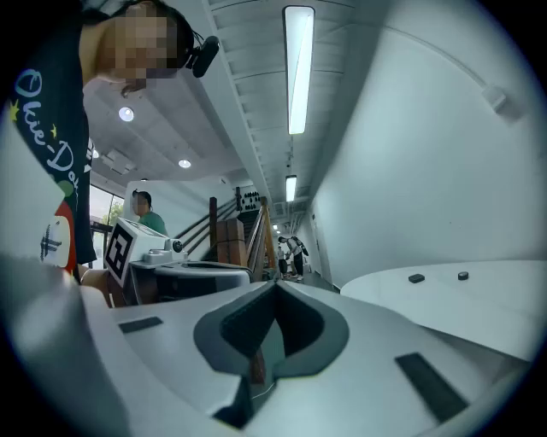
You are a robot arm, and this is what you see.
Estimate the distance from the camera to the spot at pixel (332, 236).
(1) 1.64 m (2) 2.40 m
2
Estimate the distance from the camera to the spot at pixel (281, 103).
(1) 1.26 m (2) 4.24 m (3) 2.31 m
1
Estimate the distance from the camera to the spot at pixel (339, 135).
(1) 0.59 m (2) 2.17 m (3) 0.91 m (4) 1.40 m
4
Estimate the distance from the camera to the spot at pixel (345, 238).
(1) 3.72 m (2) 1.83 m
2
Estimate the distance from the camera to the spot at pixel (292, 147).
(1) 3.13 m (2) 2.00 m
2
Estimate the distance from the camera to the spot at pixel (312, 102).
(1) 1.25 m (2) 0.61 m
1
